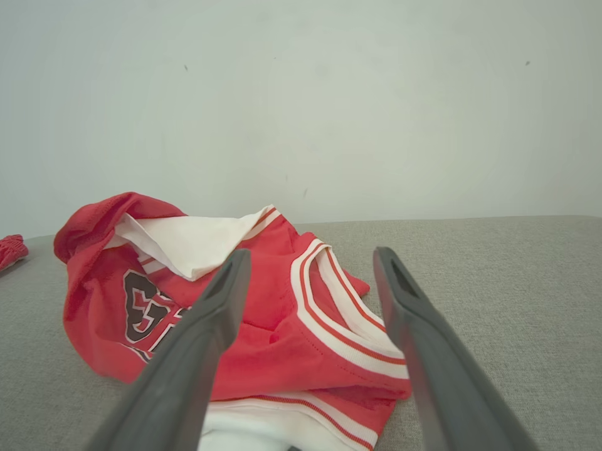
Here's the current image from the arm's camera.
Q1. Say the depth of point column 513, row 250.
A1. Estimated at 327 mm.

Q2. Which is more close to camera, point column 156, row 284 or point column 551, row 205?
A2. Point column 156, row 284 is closer to the camera.

Q3. From the camera's point of view, is point column 136, row 119 more than 300 mm away?
A3. Yes.

